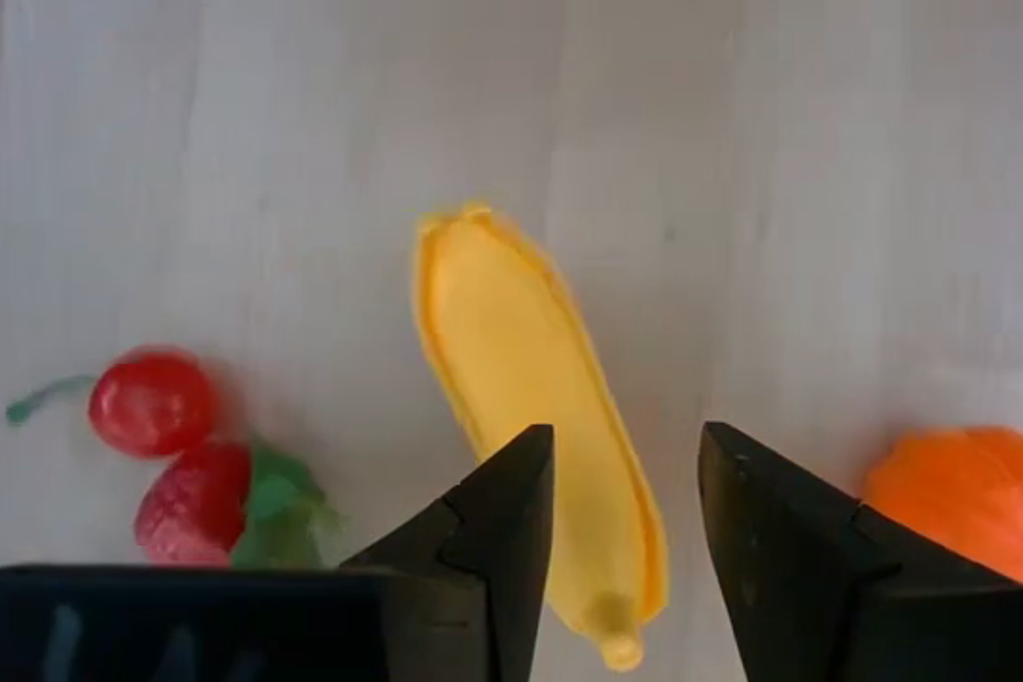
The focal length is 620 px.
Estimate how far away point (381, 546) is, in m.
0.064
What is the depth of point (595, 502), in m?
0.118
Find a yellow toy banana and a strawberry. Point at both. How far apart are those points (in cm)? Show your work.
Yellow toy banana: pixel (510, 357), depth ≈ 12.0 cm
Strawberry: pixel (192, 508), depth ≈ 12.2 cm
Gap in the image plane ≈ 7.1 cm
Depth gap = 12.2 − 12.0 = 0.2 cm
Straight-line distance = √(gap in the image plane² + depth gap²) = √(7.1² + 0.2²) = 7.1 cm
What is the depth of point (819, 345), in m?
0.160
